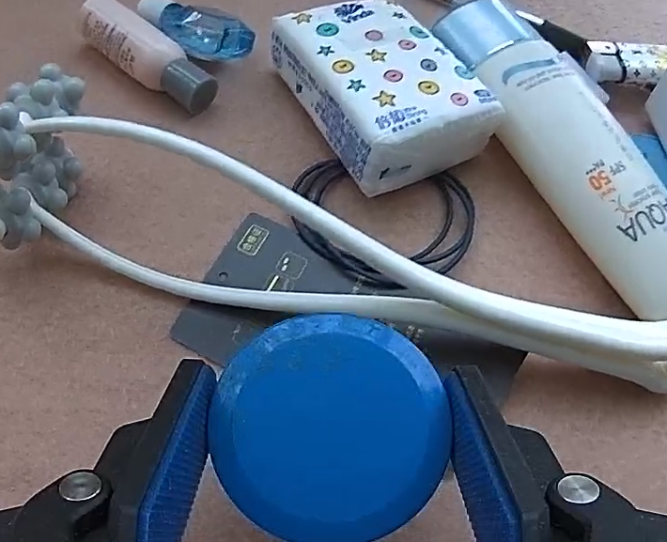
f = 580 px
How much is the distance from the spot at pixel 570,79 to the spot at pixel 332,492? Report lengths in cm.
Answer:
Approximately 17 cm.
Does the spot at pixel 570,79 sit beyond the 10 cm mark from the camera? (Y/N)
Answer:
Y.
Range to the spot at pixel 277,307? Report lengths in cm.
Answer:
Approximately 17 cm.
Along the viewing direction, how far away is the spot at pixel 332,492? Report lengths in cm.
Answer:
Approximately 10 cm.
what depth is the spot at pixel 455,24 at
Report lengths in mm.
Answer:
Approximately 207 mm.
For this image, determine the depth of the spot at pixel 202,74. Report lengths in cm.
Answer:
Approximately 19 cm.
